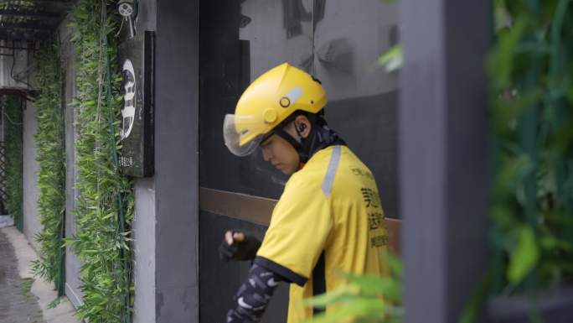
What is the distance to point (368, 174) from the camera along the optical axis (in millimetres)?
2297

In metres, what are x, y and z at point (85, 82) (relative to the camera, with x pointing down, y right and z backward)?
(-0.71, -1.81, -5.29)

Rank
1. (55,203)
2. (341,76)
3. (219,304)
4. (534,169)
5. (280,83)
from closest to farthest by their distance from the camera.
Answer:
1. (534,169)
2. (280,83)
3. (341,76)
4. (219,304)
5. (55,203)

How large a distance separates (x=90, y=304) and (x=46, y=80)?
14.3ft

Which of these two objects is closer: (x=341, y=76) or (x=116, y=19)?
(x=341, y=76)

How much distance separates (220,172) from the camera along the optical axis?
4.44 metres

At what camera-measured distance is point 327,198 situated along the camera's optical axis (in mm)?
2023

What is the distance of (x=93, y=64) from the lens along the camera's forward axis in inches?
204

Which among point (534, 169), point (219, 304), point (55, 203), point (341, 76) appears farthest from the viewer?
point (55, 203)

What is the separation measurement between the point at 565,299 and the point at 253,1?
11.4 feet

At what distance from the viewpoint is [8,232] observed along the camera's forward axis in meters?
13.9

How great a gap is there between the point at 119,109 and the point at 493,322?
4.50 metres

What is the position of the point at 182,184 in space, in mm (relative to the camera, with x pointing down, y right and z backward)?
(187, -829, -4656)

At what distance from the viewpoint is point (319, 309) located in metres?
2.13

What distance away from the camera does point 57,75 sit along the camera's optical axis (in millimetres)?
7977

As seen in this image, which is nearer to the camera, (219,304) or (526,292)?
(526,292)

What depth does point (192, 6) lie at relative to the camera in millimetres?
4625

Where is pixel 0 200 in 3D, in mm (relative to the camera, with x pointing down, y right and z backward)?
(1067, -7756, -15875)

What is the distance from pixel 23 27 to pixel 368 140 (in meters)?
6.48

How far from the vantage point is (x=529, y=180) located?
0.94 meters

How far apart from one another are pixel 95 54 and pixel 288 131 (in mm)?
3453

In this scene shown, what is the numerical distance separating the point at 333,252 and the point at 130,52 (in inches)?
126
